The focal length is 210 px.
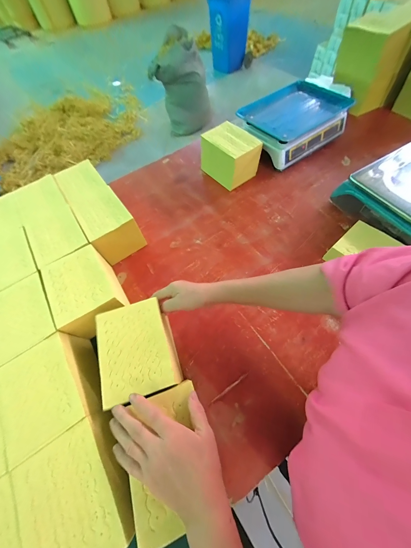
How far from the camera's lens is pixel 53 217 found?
534 mm

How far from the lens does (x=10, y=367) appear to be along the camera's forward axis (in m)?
0.374

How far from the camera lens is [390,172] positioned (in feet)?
2.044

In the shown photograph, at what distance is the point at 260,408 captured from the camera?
41.3 centimetres

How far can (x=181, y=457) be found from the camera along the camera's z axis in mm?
270

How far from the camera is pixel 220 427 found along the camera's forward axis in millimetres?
402

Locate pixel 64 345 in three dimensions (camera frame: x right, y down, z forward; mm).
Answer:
(-258, 132, 386)

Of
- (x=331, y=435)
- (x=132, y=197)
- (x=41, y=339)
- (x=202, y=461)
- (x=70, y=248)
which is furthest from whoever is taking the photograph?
(x=132, y=197)

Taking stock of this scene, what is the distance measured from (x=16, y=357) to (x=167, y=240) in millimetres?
417

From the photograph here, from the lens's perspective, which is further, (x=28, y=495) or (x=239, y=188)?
(x=239, y=188)

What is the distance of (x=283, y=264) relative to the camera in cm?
54.8

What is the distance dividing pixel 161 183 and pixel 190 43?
171.9cm

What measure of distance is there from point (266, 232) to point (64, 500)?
64.7 centimetres

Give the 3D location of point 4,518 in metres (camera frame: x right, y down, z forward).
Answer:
(-0.273, 0.331, 0.285)

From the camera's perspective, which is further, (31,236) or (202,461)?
(31,236)

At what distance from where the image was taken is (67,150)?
2.082 meters

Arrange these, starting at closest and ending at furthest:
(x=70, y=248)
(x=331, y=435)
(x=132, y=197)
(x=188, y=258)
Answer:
1. (x=331, y=435)
2. (x=70, y=248)
3. (x=188, y=258)
4. (x=132, y=197)

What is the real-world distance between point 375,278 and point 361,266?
0.136 feet

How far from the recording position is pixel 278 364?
44.4 centimetres

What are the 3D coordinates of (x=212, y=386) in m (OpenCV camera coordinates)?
(0.014, 0.234, 0.437)

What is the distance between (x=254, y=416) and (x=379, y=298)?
0.311 metres

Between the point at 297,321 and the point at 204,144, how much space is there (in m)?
0.585

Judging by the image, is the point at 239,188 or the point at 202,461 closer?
the point at 202,461
